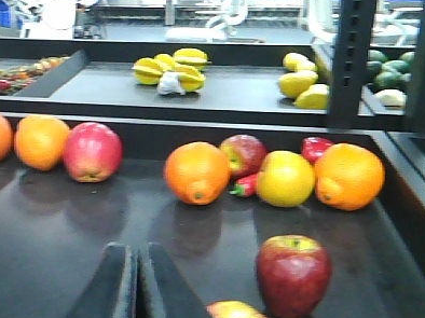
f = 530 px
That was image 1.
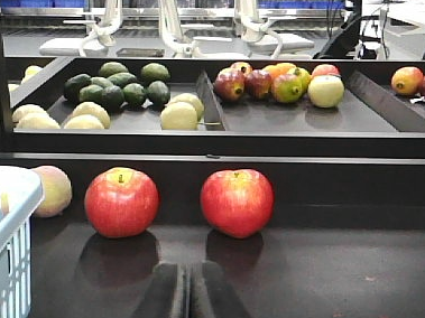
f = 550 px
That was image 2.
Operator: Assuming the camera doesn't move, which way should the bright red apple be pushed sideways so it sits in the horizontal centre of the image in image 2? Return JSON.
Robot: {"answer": "right"}
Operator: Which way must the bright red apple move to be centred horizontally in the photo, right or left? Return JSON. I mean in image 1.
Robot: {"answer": "right"}
